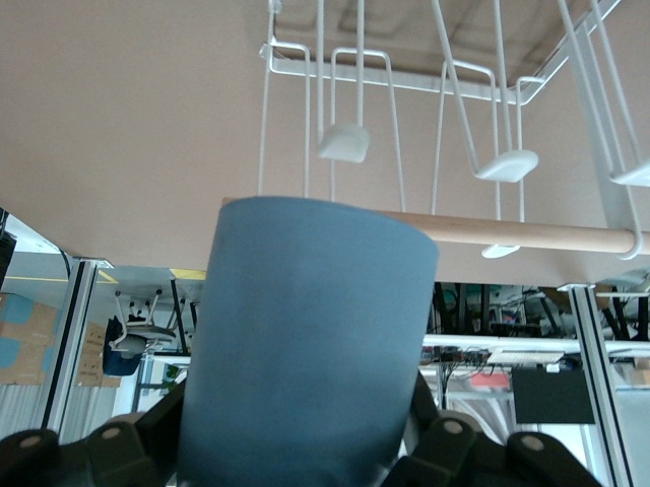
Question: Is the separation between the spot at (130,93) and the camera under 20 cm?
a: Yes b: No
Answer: b

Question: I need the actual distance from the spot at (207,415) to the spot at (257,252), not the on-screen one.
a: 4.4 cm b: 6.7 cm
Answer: a

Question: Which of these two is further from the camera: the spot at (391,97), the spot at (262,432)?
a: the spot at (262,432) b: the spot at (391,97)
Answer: b

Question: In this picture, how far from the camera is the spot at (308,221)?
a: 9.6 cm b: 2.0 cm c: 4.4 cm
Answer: a

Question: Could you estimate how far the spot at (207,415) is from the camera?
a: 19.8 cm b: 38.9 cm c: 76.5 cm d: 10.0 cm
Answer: d

